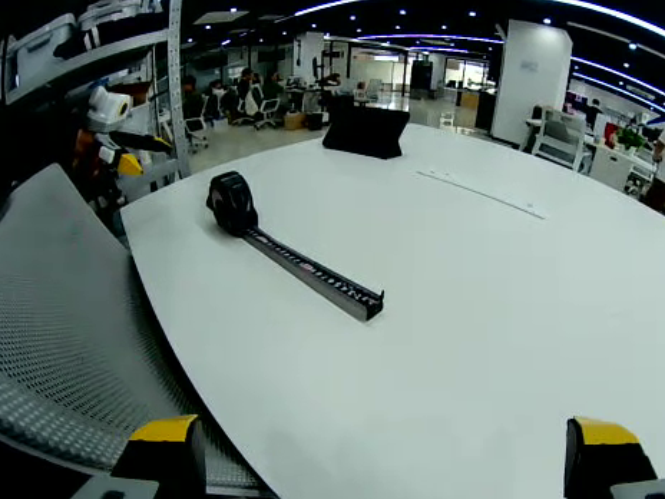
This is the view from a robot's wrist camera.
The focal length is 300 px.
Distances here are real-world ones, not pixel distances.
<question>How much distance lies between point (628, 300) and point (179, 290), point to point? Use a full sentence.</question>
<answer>The estimated distance from point (179, 290) to point (628, 300) is 62.4 centimetres.</answer>
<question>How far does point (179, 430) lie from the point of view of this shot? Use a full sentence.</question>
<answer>The scene depth at point (179, 430) is 8.5 centimetres.</answer>
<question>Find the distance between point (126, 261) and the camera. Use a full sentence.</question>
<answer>Relative to the camera, point (126, 261) sits at a depth of 40.6 centimetres.</answer>
